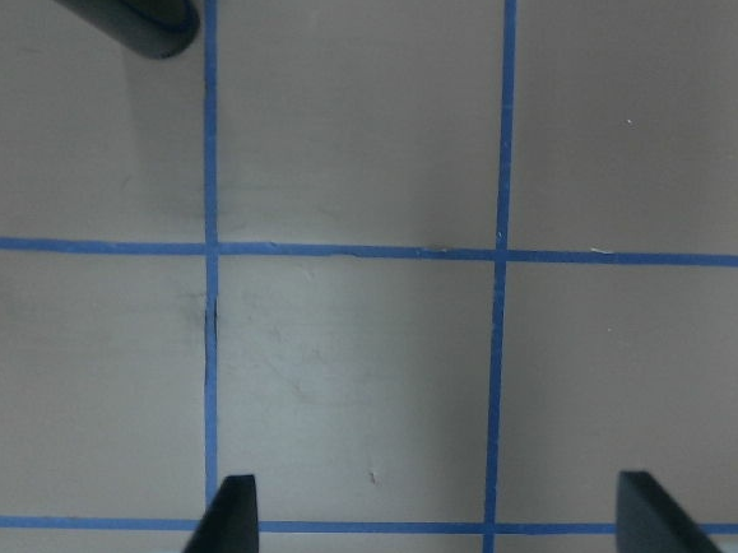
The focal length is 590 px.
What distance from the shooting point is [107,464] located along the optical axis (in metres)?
0.509

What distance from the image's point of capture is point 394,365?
501 mm

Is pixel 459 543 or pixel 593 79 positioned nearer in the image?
pixel 593 79

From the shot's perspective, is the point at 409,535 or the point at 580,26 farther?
the point at 409,535

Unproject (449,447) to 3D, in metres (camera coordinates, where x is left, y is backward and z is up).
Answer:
(-0.069, -0.508, -0.148)

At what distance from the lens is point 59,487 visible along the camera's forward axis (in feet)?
1.677

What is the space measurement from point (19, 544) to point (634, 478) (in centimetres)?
55.6

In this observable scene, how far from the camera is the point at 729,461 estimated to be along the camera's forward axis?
51.0 cm

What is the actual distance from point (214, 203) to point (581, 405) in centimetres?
35.5

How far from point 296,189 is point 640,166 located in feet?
0.943

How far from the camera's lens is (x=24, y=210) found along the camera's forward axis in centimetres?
48.9

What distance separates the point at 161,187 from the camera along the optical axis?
487 mm

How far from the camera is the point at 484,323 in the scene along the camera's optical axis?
49.8 cm

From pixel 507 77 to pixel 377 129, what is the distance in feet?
0.377

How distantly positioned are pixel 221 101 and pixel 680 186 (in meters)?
0.387

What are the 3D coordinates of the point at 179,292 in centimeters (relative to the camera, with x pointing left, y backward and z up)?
(15.7, -49.5, -1.3)

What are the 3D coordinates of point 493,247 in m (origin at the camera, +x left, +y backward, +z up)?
(-0.105, -0.492, 0.024)

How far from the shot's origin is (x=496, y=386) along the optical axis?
1.650 ft

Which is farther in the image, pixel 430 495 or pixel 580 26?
pixel 430 495

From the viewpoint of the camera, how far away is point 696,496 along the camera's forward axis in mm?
513

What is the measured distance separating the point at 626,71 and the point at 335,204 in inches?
10.38
